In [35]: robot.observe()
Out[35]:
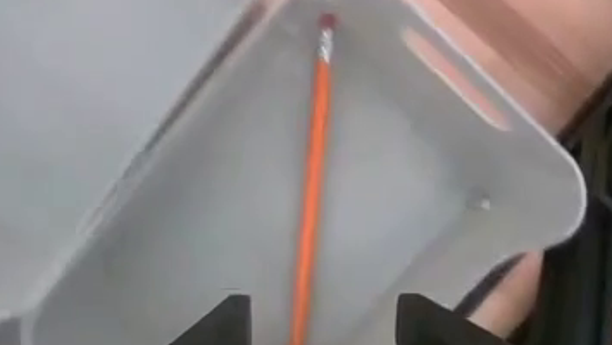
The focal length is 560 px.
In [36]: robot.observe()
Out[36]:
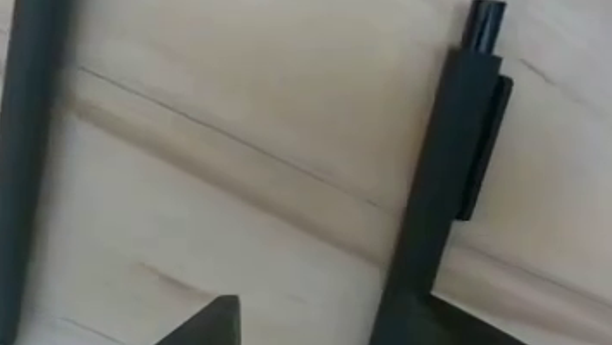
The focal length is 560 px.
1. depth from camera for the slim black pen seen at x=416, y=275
Maybe 121 mm.
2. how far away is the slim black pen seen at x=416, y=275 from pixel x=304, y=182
They're about 31 mm apart.
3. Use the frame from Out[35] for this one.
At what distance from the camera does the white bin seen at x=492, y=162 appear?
The white bin seen at x=492, y=162 sits about 274 mm away.
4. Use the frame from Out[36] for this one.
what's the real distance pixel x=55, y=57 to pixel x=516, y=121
Around 94 mm.
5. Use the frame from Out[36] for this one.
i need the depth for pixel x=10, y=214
It's roughly 116 mm from the lens.
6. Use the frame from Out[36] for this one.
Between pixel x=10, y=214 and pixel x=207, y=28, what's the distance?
58 mm
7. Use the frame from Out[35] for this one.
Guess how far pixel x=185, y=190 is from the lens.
Maybe 278 mm.
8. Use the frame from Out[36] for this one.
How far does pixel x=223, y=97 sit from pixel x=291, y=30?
Close to 19 mm.
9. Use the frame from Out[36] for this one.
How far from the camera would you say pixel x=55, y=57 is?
Its depth is about 113 mm.
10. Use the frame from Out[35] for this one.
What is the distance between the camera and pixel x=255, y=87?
Maybe 275 mm.
